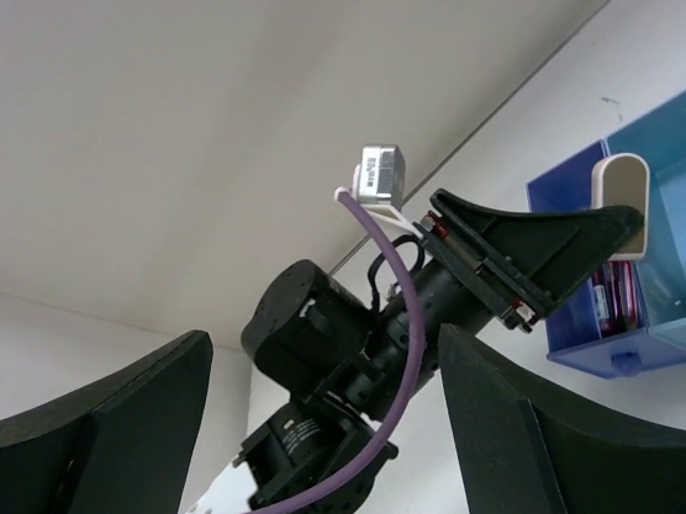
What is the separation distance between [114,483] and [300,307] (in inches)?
7.36

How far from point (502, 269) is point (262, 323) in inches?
5.72

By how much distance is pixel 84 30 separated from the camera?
22.02 inches

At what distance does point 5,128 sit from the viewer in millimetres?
655

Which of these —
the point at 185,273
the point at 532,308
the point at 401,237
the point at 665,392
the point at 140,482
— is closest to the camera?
the point at 140,482

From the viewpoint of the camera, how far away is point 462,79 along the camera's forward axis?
0.621 metres

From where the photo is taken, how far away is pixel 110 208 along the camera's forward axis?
2.521 ft

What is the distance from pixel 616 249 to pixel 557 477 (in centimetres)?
24.9

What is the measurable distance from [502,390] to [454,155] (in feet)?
2.018

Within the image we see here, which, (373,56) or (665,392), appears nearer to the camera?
(665,392)

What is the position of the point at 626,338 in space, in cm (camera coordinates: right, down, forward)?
(18.2, 5.2, 30.9)

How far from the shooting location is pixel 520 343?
0.474 metres

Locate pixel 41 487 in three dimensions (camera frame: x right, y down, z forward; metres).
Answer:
(-0.041, 0.032, 0.065)

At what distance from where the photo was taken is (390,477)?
1.843 ft

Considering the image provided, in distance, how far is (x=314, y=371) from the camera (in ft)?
0.960

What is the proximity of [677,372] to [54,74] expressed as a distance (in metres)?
0.716

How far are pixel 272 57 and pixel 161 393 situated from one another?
0.552 m

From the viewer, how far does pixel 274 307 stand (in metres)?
0.290

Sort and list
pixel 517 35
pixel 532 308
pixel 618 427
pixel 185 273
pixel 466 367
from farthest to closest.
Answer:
pixel 185 273
pixel 517 35
pixel 532 308
pixel 466 367
pixel 618 427

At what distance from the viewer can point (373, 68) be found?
23.77 inches

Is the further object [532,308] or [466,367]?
[532,308]

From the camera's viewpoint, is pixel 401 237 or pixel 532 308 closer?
pixel 532 308

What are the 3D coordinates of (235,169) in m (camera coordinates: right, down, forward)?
(-0.158, -0.127, 0.718)
